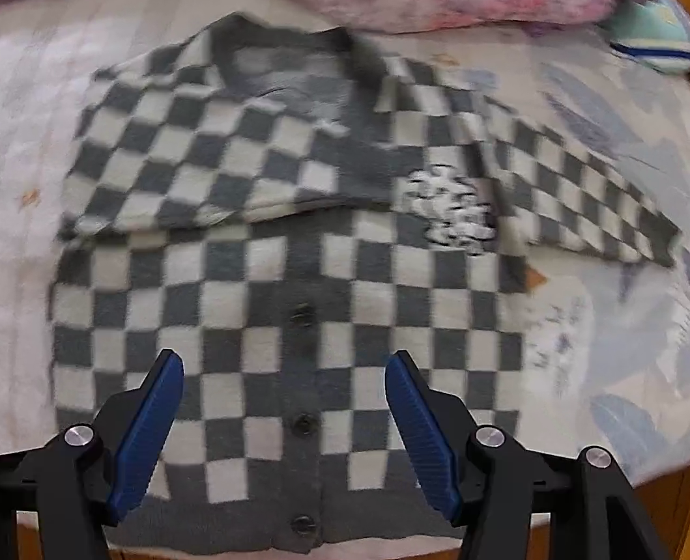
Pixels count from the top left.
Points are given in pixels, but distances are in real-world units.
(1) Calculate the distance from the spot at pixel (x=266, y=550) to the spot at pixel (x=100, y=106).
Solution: 59.0 centimeters
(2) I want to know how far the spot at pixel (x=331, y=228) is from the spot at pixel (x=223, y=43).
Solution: 29.3 centimeters
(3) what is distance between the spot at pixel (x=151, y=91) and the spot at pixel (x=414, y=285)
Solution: 40.7 centimeters
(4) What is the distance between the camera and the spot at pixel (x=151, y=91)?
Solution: 43.2 centimeters
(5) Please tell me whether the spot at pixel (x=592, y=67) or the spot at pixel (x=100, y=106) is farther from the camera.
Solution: the spot at pixel (x=592, y=67)
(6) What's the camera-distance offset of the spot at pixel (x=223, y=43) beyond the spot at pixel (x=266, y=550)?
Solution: 6.6 centimeters
